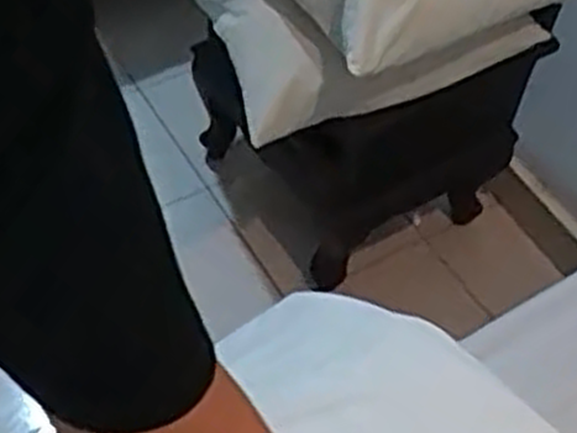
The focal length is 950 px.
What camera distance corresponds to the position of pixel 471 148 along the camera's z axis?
155.0 centimetres

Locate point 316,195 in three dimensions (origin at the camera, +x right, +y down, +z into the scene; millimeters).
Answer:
(49, -37, 1640)

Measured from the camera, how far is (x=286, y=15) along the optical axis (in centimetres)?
123.5

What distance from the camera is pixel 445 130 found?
1.491m

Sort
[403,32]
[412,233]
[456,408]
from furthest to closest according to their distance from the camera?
[412,233]
[403,32]
[456,408]

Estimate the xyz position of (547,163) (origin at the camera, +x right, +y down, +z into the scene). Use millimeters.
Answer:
(476, -98, 1734)

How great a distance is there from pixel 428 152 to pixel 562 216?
16.05 inches

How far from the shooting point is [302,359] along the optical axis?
2.853ft

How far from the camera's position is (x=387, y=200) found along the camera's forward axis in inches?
62.64

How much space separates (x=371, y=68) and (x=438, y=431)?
482 mm

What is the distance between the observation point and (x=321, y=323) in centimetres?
91.5

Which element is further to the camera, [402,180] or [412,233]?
[412,233]

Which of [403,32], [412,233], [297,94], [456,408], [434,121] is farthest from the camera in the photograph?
[412,233]

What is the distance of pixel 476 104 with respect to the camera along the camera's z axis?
4.739ft

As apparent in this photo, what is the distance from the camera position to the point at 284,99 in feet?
4.068

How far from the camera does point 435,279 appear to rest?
178.3 cm

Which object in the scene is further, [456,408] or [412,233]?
[412,233]

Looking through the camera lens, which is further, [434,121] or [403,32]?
[434,121]

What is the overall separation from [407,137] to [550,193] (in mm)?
436

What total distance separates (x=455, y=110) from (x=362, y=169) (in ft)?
0.607

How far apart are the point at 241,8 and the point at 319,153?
366 millimetres

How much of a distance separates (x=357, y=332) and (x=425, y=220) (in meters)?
0.888

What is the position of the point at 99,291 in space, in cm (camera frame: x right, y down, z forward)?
(-6.8, 2.7, 34.4)
